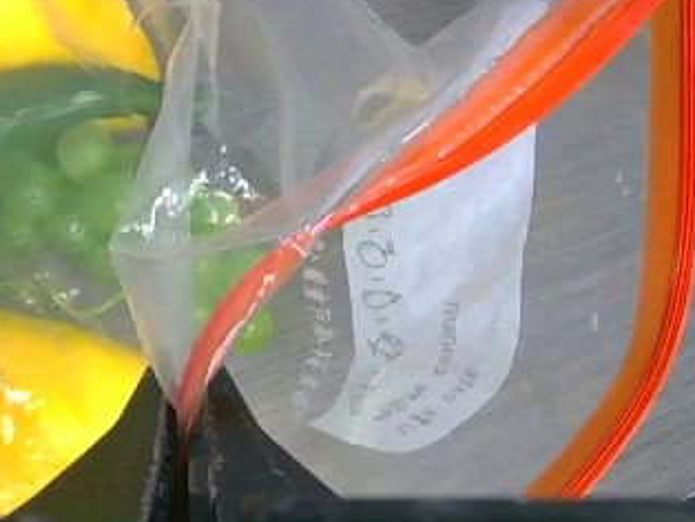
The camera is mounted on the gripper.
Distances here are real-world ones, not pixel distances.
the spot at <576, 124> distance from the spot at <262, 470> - 349 millimeters
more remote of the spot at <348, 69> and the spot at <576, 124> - The spot at <576, 124>
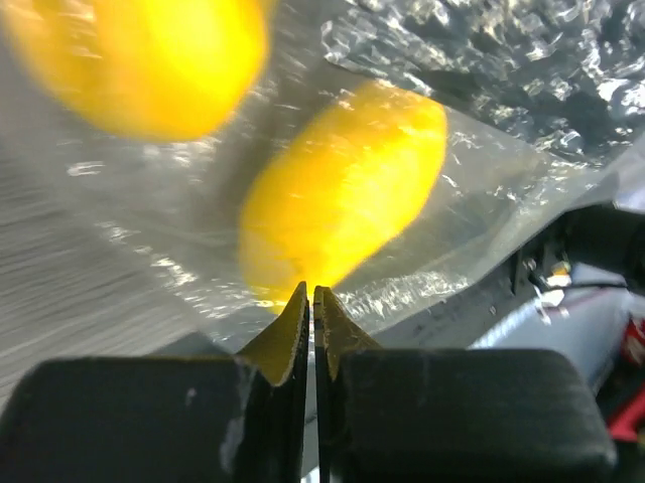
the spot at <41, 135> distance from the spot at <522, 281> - 385 millimeters
